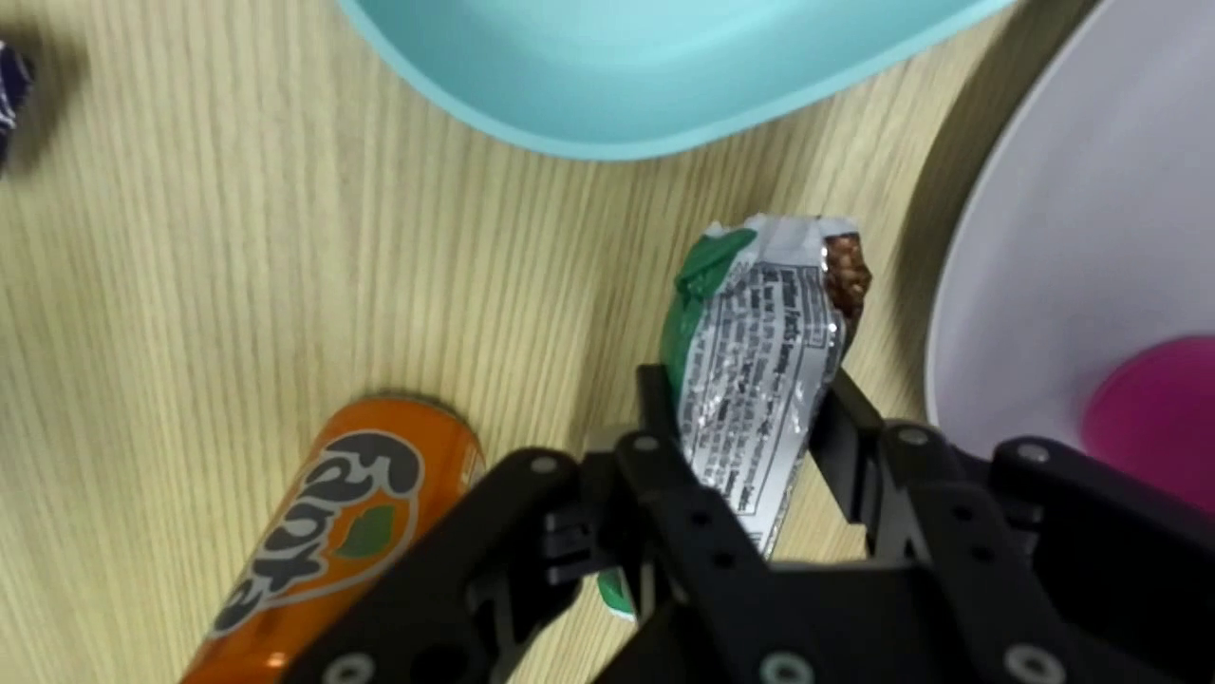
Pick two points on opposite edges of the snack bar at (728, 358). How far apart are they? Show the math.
True span ≈ 3.8 cm
Opposite edges: (663, 334), (825, 394)
Span in the image = sqrt((825 - 663)^2 + (394 - 334)^2) = 173 px
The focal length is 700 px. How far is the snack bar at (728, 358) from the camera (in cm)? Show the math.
Distance from the camera = focal length * true span / span in the image = 700 * 3.8 / 173 = 15.4 cm
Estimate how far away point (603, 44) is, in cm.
17.4
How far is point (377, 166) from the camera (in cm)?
19.2
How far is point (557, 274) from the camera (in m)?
0.206
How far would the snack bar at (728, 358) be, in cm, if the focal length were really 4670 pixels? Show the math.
Distance from the camera = focal length * true span / span in the image = 4670 * 3.8 / 173 = 102.6 cm
